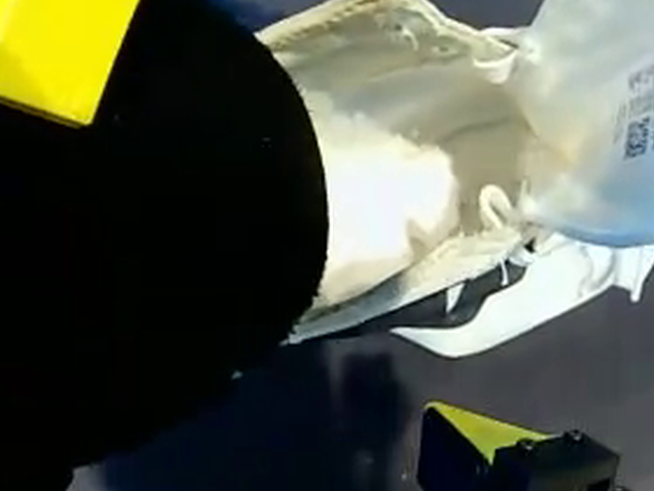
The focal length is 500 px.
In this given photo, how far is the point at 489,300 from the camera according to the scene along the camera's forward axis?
166 millimetres

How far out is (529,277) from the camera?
6.53 inches

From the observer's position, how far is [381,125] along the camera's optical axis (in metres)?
0.177

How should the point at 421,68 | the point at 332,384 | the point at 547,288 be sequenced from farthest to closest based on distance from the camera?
the point at 332,384 → the point at 547,288 → the point at 421,68

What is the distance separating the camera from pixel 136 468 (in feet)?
0.584

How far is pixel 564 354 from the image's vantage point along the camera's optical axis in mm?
223

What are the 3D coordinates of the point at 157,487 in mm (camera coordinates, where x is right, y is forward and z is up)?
(-66, 178, -101)

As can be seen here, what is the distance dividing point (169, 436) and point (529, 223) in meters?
0.156

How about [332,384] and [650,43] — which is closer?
[650,43]

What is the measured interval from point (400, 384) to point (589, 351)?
10.7 centimetres

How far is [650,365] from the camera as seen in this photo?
0.763 feet

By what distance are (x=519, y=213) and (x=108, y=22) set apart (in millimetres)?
97

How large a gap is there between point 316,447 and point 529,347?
109 millimetres

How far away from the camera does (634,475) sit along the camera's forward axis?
0.722 feet

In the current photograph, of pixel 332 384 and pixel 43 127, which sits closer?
pixel 43 127

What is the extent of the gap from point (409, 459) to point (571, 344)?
0.099 meters

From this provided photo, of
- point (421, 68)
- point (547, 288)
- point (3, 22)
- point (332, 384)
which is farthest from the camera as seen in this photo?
point (332, 384)

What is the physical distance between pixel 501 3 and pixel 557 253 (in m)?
0.171

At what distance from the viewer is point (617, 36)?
9.5cm

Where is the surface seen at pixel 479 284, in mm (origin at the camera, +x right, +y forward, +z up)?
(50, 156, -13)

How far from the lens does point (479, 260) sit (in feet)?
0.356

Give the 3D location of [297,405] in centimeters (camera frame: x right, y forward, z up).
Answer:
(-1.1, 19.6, -6.6)

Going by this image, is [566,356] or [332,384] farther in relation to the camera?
[566,356]
